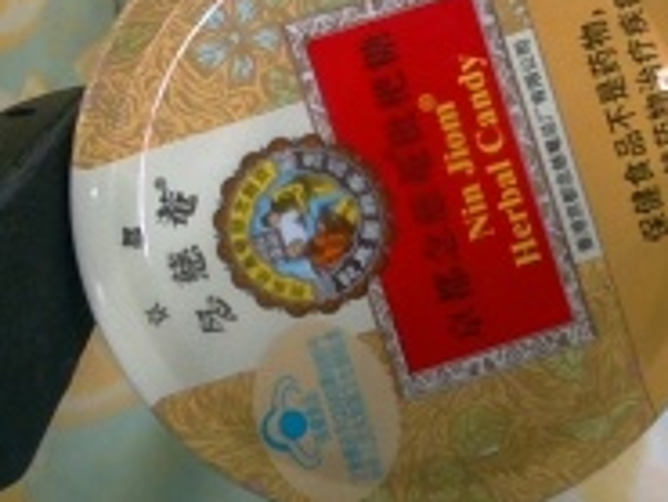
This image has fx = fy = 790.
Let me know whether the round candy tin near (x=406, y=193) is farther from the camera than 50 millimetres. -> yes
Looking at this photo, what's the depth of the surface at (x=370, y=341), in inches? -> approximately 3 inches
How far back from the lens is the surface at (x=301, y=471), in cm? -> approximately 8 centimetres
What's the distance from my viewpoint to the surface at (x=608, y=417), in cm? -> approximately 8 centimetres
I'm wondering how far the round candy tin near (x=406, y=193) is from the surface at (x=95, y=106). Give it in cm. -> approximately 3 centimetres
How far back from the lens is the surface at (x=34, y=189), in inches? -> approximately 3 inches
